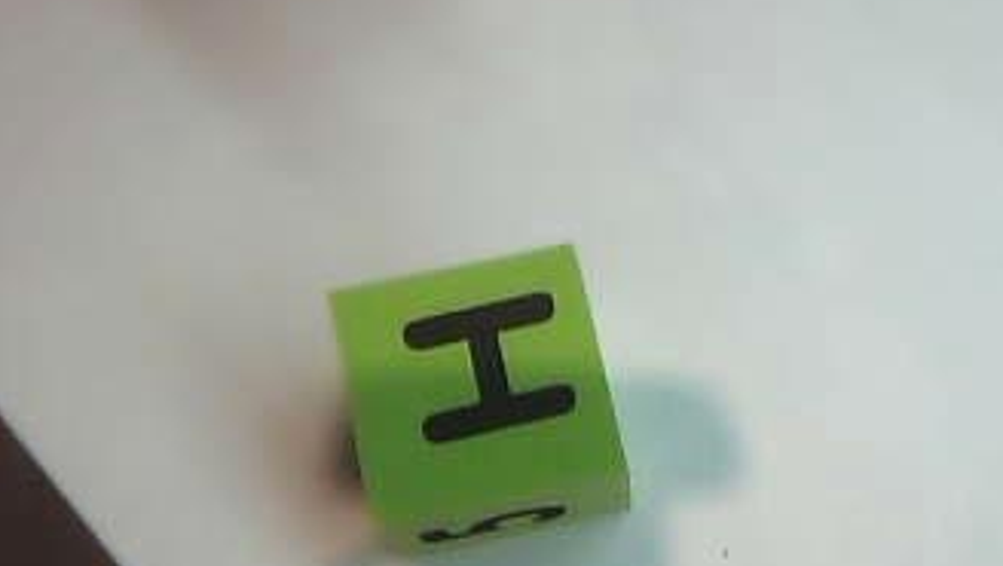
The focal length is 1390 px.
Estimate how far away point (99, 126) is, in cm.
33.8
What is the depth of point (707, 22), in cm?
35.2
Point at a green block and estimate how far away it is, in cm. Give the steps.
Location: (484, 420)
Edge pixels: (355, 426), (604, 376)
Size in pixels = √((604 − 355)² + (426 − 376)²) = 254 px
Physical size ≈ 5.0 cm
Distance = focal length × physical size ÷ size in pixels = 1390 × 5.0 ÷ 254 = 27.4 cm
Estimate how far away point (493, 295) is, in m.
0.28
